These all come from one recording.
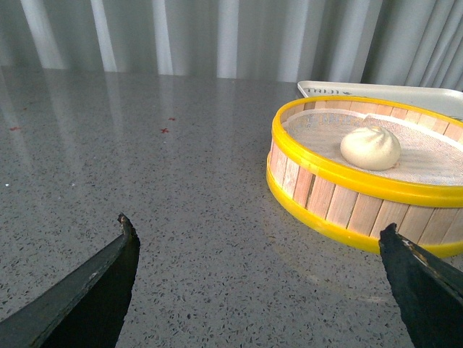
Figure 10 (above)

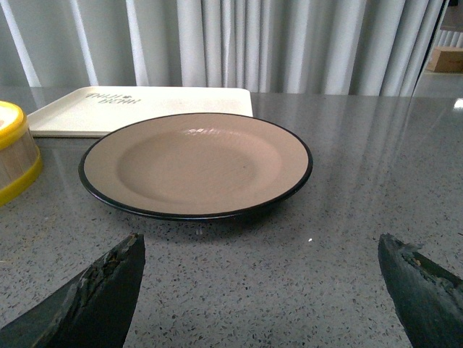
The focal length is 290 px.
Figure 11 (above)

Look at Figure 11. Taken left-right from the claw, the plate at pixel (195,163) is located 5.1 cm left.
